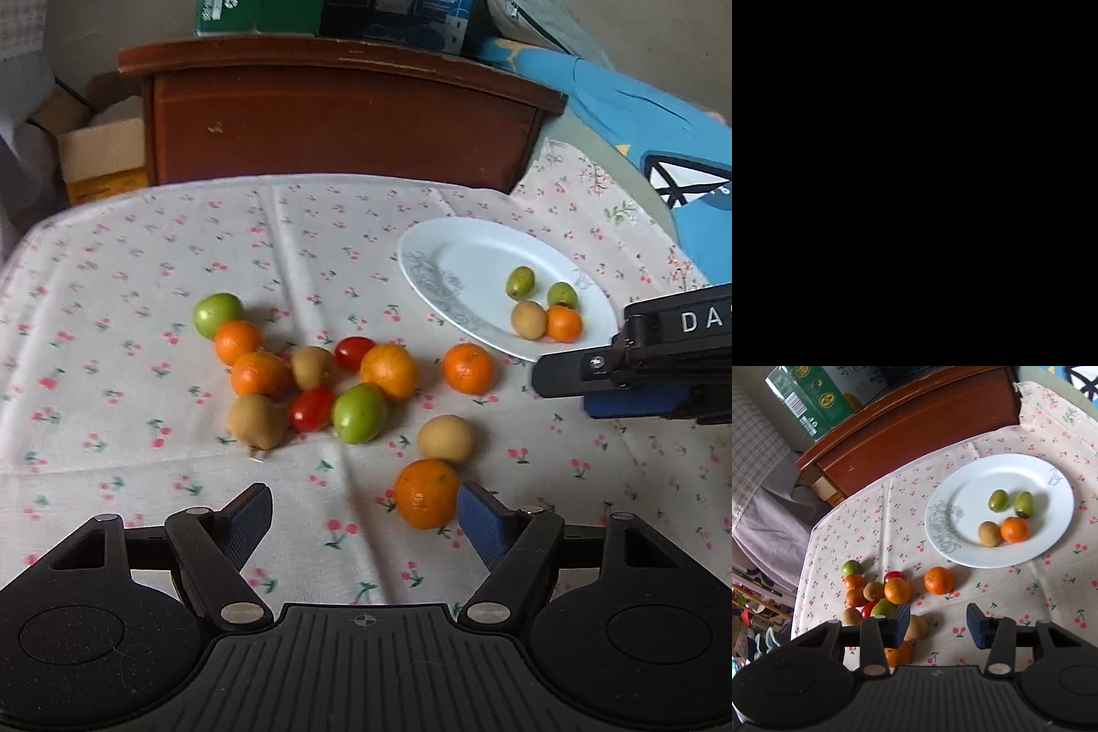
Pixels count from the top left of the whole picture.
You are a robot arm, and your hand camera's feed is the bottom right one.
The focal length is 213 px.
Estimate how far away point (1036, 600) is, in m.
0.190
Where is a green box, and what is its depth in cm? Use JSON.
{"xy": [808, 400], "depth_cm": 25.3}
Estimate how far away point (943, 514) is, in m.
0.296
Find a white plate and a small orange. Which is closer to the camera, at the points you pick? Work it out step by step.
White plate: pixel (1025, 463), depth ≈ 27.8 cm
Small orange: pixel (1015, 529), depth ≈ 21.1 cm
Compare the depths: 21.1 < 27.8
Closer to the camera: small orange
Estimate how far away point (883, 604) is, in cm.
24.3
